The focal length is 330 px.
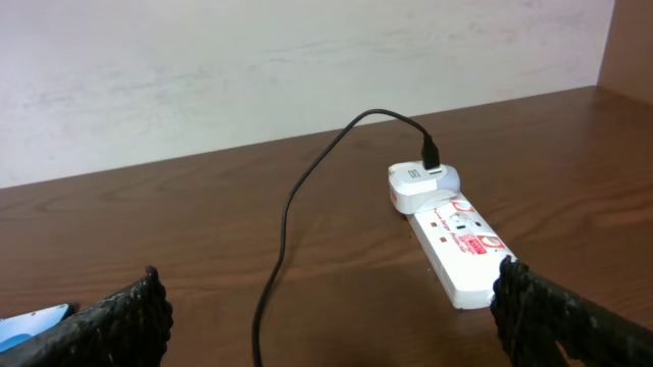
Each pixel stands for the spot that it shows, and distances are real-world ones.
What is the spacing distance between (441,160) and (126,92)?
0.524 metres

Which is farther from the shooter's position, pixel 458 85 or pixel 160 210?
pixel 458 85

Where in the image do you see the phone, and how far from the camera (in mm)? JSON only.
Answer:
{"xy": [30, 325], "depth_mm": 316}

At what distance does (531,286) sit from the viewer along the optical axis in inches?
3.06

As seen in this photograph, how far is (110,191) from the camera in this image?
557 millimetres

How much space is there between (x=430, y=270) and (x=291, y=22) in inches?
16.93

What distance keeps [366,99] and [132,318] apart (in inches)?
22.42

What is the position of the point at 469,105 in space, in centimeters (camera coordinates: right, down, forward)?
(27.8, -14.6, 62.7)

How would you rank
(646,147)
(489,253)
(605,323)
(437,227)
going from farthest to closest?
(646,147)
(437,227)
(489,253)
(605,323)

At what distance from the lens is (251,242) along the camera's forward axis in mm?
385

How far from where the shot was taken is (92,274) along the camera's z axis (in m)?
0.381

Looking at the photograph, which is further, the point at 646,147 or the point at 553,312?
the point at 646,147

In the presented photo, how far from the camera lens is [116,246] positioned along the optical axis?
0.420 meters

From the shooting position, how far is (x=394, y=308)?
0.919 ft

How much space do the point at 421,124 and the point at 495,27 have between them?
0.204 metres

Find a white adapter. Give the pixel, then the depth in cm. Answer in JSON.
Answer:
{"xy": [417, 184], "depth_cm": 32.9}

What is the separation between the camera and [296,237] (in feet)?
1.244

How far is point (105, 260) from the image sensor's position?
0.399m

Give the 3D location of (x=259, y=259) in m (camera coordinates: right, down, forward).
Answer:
(-0.069, 0.083, 0.357)
